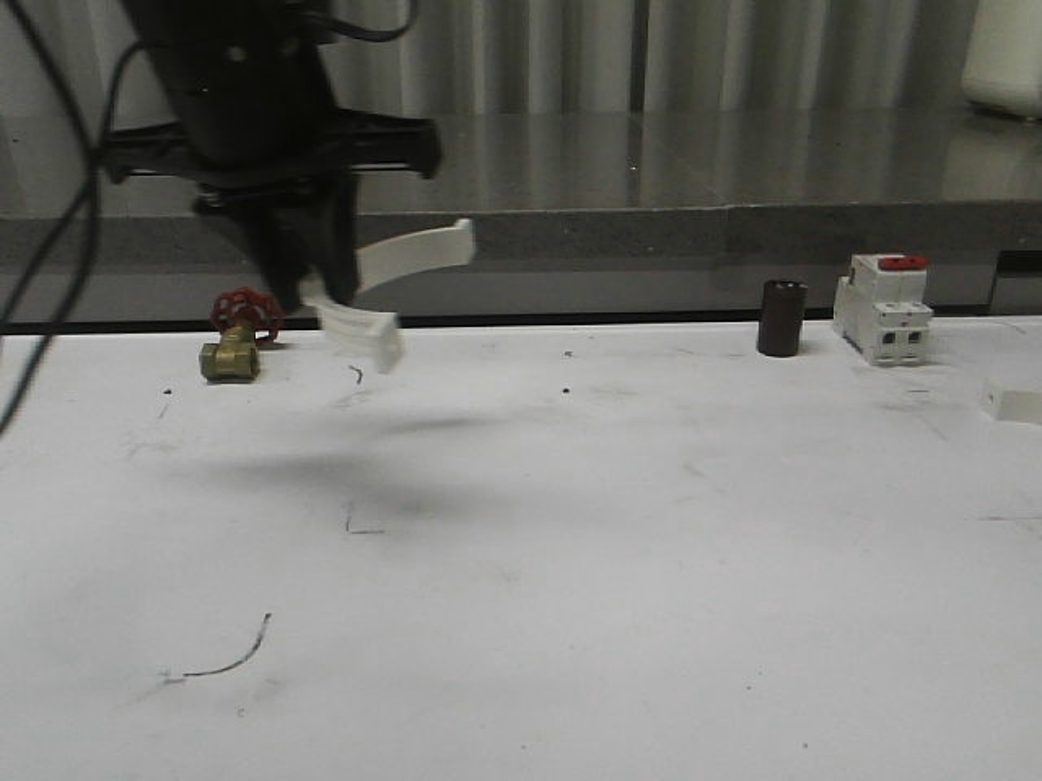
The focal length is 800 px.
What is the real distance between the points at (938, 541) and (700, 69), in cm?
104.6
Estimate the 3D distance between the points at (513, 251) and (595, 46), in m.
0.710
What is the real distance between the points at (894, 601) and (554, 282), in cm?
38.0
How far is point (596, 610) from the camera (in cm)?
34.8
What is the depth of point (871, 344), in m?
0.570
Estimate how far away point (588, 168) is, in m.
1.273
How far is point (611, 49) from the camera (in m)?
1.176
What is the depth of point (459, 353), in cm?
61.7
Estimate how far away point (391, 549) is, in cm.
39.1
